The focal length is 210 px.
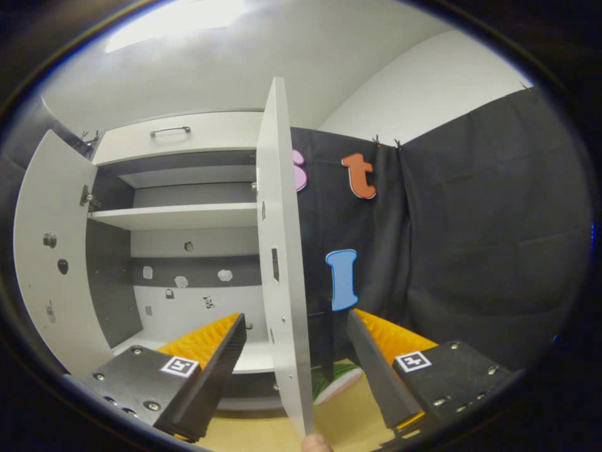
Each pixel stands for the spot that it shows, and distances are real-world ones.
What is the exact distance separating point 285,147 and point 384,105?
1522 millimetres

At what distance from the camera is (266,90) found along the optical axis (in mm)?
1365

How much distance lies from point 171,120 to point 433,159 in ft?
3.68

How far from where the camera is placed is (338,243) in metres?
0.86

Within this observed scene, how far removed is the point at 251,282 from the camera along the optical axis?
0.66 meters

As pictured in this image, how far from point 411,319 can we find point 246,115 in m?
1.20

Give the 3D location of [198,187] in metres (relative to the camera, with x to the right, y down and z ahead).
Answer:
(-0.357, -0.155, 0.628)

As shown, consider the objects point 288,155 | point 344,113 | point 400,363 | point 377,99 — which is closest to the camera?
point 400,363

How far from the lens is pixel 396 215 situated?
0.94 metres

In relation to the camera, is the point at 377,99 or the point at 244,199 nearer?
the point at 244,199

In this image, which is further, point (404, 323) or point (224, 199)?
point (404, 323)

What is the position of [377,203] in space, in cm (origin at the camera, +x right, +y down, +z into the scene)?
(38.7, -13.1, 95.6)

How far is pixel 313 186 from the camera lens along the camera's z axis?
867 millimetres

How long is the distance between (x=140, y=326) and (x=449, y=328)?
127.7cm

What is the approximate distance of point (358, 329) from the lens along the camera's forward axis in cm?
11.5

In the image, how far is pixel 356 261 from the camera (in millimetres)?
874

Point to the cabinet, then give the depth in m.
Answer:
[185, 252], 0.605 m

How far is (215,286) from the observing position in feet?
2.02
